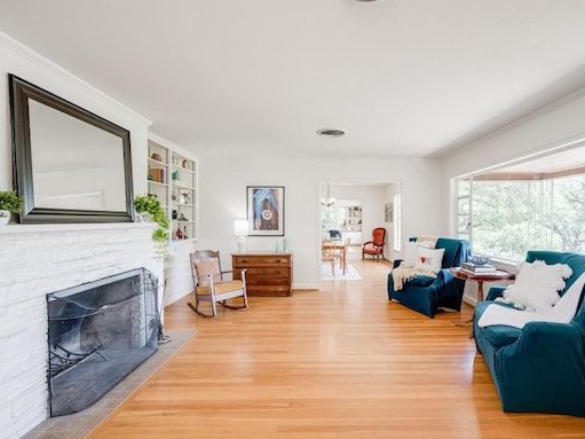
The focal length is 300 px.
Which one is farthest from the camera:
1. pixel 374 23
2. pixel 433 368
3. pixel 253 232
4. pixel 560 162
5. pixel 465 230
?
pixel 253 232

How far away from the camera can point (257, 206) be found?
5.60 m

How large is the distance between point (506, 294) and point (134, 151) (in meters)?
4.01

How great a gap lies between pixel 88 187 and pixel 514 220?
206 inches

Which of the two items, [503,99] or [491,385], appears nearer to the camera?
[491,385]

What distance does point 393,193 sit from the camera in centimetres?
908

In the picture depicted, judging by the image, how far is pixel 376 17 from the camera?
164 centimetres

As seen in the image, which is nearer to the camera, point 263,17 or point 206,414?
point 263,17

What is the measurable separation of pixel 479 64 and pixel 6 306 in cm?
339

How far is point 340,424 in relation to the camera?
1.91 m

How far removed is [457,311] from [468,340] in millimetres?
1027

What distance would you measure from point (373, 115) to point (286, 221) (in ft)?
9.21

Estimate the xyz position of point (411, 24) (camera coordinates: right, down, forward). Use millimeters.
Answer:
(690, -1117, 1676)

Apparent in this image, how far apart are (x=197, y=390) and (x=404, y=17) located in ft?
9.45

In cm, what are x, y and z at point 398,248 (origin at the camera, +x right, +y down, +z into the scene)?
(295, 78, 803)

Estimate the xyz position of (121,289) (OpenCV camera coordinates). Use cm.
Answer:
(-147, 61, 276)

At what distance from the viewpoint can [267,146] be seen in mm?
4667

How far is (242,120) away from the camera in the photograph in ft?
11.5

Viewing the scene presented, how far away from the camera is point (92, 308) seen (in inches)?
95.0

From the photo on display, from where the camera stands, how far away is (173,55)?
215 cm

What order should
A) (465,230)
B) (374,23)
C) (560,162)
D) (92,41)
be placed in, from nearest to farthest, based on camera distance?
(374,23)
(92,41)
(560,162)
(465,230)

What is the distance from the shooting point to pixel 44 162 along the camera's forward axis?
220cm

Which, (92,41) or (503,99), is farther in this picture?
(503,99)
